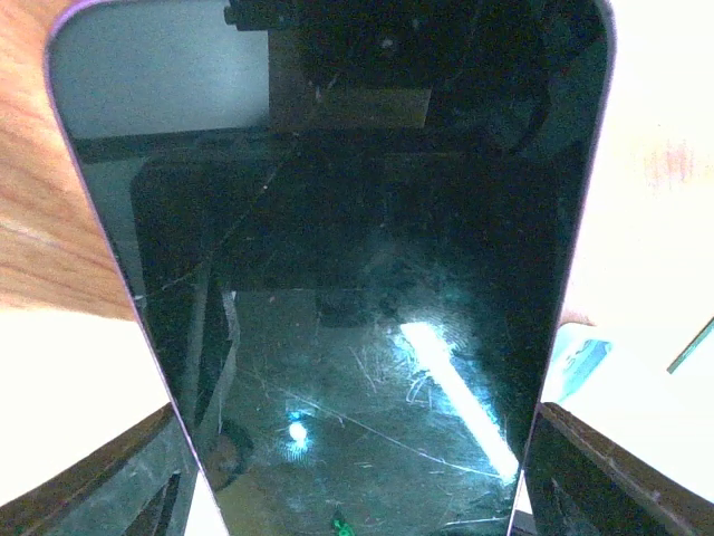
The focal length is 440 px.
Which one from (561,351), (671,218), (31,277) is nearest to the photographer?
(31,277)

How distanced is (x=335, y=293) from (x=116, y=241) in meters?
0.038

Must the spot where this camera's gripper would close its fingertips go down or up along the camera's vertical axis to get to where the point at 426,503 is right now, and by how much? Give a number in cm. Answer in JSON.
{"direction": "down", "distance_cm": 2.1}

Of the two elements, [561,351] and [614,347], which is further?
[614,347]

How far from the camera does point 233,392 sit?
8.6 cm

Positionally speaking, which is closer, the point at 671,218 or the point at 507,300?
the point at 507,300

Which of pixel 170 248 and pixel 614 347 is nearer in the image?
pixel 170 248

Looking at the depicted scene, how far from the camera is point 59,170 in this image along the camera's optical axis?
7.5 cm

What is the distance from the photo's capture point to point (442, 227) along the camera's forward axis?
7.2 centimetres

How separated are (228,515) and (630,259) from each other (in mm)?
240

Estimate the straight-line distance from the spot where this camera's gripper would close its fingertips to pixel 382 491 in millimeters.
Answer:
20

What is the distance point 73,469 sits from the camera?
64 mm

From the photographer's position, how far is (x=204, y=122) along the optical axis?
0.065m

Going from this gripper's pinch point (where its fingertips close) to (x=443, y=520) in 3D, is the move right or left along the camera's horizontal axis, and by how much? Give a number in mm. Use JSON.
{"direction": "right", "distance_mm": 21}

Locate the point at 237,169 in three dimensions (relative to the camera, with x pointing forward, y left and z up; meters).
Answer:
(0.068, 0.018, 0.016)

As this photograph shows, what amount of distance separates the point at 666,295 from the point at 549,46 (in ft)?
1.129

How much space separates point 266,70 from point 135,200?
1.14 inches

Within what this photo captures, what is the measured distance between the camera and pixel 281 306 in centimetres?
7.9

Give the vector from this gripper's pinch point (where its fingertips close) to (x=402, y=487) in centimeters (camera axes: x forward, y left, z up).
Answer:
(0.6, -1.0, -1.6)

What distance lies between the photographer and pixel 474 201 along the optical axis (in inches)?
2.74

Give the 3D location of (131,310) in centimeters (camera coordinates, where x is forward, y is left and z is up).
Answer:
(9.9, 5.1, -0.9)

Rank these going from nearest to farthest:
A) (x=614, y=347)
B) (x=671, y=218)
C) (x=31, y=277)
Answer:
(x=31, y=277)
(x=671, y=218)
(x=614, y=347)

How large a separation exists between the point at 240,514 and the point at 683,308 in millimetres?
421

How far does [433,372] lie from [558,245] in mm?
33

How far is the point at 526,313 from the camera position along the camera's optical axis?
3.03 inches

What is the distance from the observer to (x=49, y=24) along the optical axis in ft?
0.207

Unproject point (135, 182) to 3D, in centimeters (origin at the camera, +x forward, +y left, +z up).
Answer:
(6.8, 3.4, 1.4)
